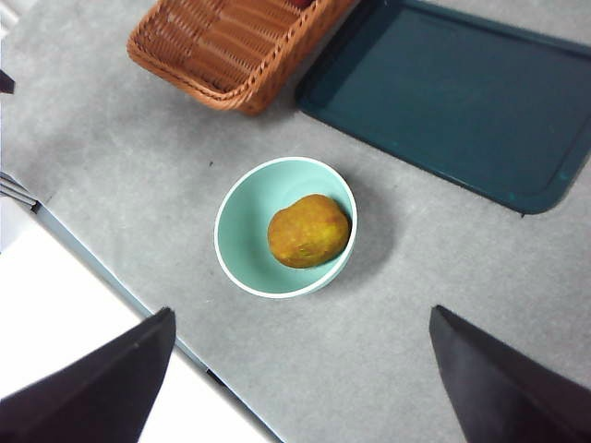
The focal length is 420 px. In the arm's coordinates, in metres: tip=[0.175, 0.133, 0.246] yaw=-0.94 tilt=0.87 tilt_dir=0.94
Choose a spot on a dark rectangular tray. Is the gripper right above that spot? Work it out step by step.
Dark rectangular tray: pixel (462, 102)
Going straight down, the gripper lands at: (400, 381)
Gap right in the image ≈ 0.077 m
Gap up in the image ≈ 0.233 m
Image right, in the arm's axes = (cos(yaw), sin(yaw)) = (cos(-0.94), sin(-0.94)) = (0.590, -0.808)
Image up, in the arm's axes = (-sin(yaw), cos(yaw)) = (0.808, 0.590)
Move = gap right * image right + gap up * image up = 0.077 * (0.590, -0.808) + 0.233 * (0.808, 0.590) = (0.234, 0.075) m
New position = tip + move = (0.175, 0.133) + (0.234, 0.075) = (0.409, 0.208) m
Distance to move = sqrt(0.234^2 + 0.075^2) = 0.246 m
Lined up (within 0.02 m)? 0.246 >= 0.02, so no
